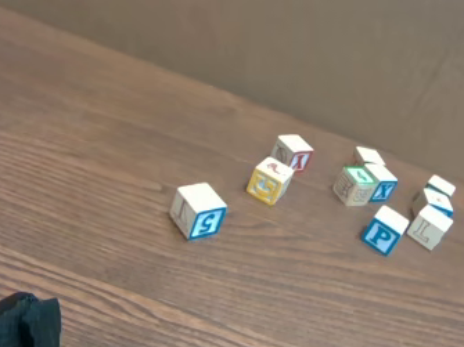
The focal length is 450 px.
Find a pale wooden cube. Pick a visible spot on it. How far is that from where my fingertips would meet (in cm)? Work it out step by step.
Where the fingertips would meet: pixel (261, 320), depth ≈ 9.5 cm
Pale wooden cube: pixel (198, 210), depth ≈ 34.0 cm
Ahead = object depth - fingertip depth = 34.0 - 9.5 = 24.5 cm
Right of the fingertips ≈ -5.0 cm
Down from the fingertips ≈ 0.3 cm
Straight-line distance = √(ahead² + right² + down²) = √(24.5² + (-5.0)² + 0.3²) = 25.0 cm
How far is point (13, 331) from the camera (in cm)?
8.2
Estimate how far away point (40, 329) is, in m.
0.091
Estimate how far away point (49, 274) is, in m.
0.283
